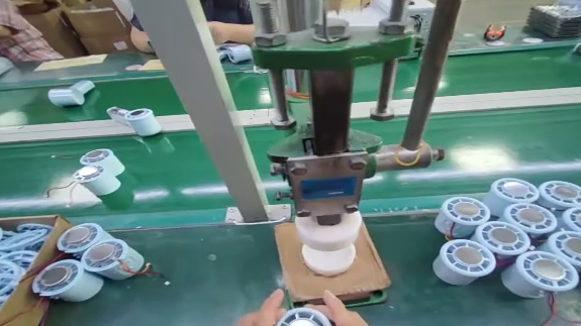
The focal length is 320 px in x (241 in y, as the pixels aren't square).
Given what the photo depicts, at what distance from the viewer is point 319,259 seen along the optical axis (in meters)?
0.358

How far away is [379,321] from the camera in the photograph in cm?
34.1

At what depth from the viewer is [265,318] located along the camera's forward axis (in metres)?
0.263

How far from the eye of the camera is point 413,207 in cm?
48.2

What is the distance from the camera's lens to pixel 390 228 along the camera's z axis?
1.473ft

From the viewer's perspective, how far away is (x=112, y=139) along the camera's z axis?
2.564ft

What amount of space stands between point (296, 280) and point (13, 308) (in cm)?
31.7

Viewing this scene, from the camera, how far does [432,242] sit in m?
0.426

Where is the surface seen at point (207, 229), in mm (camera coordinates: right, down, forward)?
(-126, 137, 484)

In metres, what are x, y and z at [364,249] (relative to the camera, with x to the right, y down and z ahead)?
(0.094, 0.146, 0.383)

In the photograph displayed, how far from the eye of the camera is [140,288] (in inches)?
16.19

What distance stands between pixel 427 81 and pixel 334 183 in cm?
10.6

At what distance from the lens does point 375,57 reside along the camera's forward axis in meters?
0.148

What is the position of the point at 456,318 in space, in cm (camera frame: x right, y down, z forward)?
(19.4, 23.9, 33.8)
